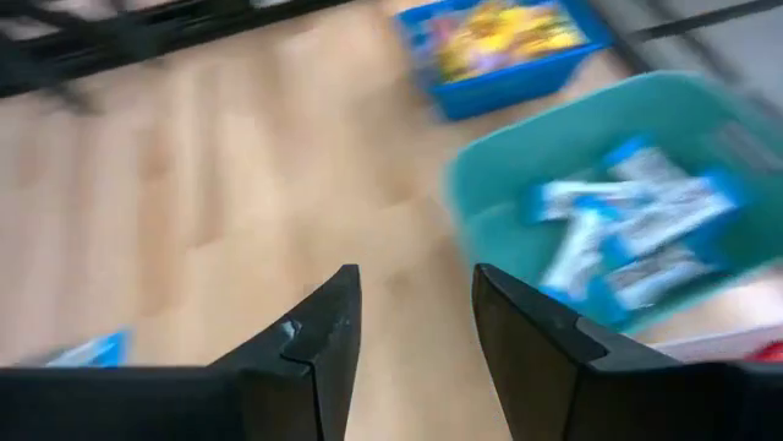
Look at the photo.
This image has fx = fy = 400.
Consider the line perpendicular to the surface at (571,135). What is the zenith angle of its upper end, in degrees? 79°
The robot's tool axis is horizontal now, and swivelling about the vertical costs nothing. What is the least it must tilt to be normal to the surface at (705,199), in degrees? 62°
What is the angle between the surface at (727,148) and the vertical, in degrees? 13°
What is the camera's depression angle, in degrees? 60°
